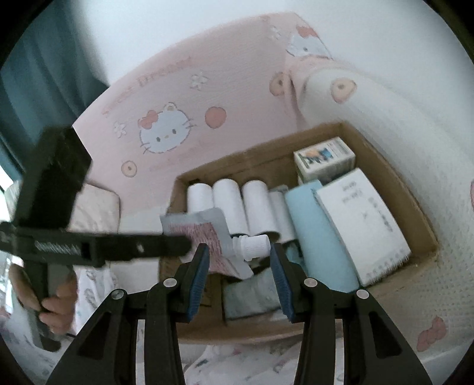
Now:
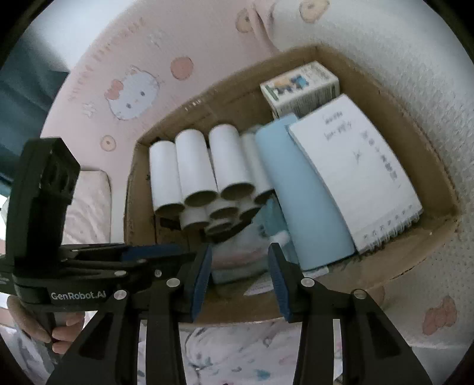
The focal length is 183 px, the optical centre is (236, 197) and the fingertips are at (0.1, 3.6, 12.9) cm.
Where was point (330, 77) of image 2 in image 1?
[349, 153]
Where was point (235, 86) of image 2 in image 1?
[274, 150]
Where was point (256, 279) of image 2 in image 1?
[269, 315]
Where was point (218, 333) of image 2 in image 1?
[223, 364]
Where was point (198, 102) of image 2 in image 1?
[241, 158]
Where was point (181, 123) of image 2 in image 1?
[221, 171]
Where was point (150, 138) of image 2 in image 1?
[190, 178]
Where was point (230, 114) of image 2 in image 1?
[264, 172]
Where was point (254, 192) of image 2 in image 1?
[279, 240]
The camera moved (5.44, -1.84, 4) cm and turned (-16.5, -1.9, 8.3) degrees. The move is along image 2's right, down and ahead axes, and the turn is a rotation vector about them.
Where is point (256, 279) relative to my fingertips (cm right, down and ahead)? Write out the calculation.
Same point in image 1: (269, 315)
Lens distortion: too large to triangulate
Depth by eye: about 19.6 cm
Right of the camera: about 2.3 cm
Down from the camera: about 9.6 cm
Offset = (right, down, depth) - fingertips = (2.3, 9.6, 19.6) - (0.1, 3.6, 12.9) = (2.2, 6.0, 6.7) cm
Between the fingers? no
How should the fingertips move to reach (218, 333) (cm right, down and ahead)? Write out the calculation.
Same point in image 1: (223, 364)
Lens distortion: too large to triangulate
Depth by eye: about 23.5 cm
Right of the camera: about -3.0 cm
Down from the camera: about 22.1 cm
Offset = (right, down, depth) - fingertips = (-3.0, 22.1, 23.5) - (0.1, 3.6, 12.9) = (-3.1, 18.5, 10.6) cm
Between the fingers? no
